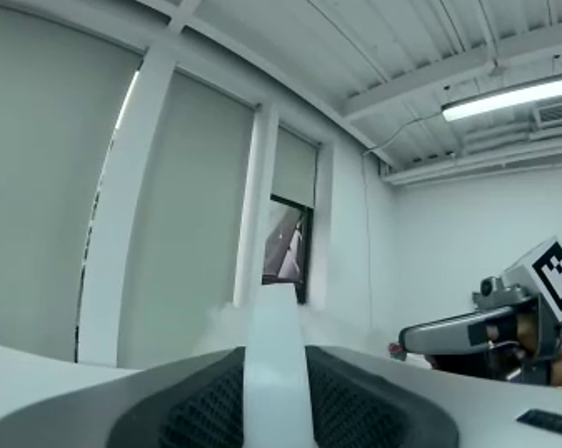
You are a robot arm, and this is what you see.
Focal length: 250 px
<question>Report the depth value at pixel (235,59). No need to be exact.</question>
<answer>About 1.7 metres from the camera.</answer>
<question>At what distance from the camera does pixel (329,267) appear? No need to be exact.</question>
<answer>I'd estimate 2.2 metres.</answer>
<question>camera to pixel (442,262) distance pls
No need to be exact.</question>
<answer>Pixel (442,262) sits about 2.7 metres away.</answer>
<question>Depth reading at pixel (169,172)? No need to be exact.</question>
<answer>Its depth is about 1.5 metres.</answer>
